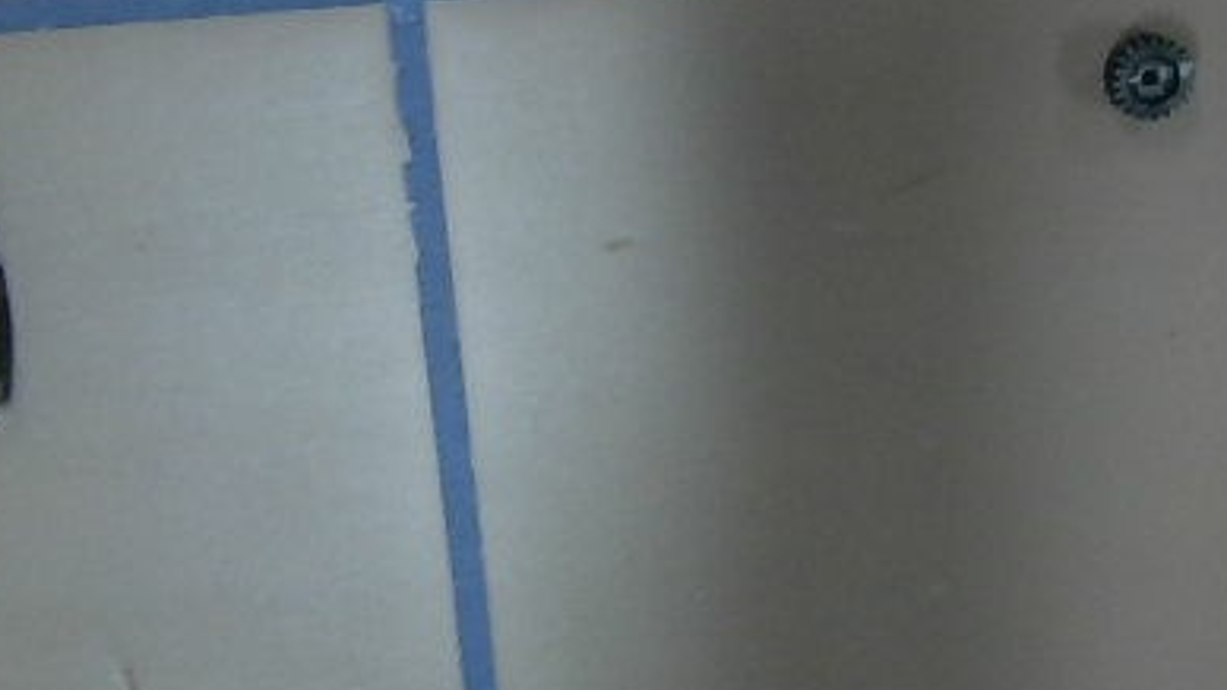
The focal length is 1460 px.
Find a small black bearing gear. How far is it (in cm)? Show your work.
Position in the image: (1146, 74)
Edges: (1105, 75), (1193, 75)
Apparent size = 1193 - 1105 = 88 px
Real size ≈ 2.2 cm
Distance from the camera = focal length × real size / apparent size = 1460 × 2.2 / 88 = 36.5 cm
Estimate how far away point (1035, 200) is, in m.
0.39
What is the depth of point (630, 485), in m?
0.41
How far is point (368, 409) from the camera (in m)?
0.41
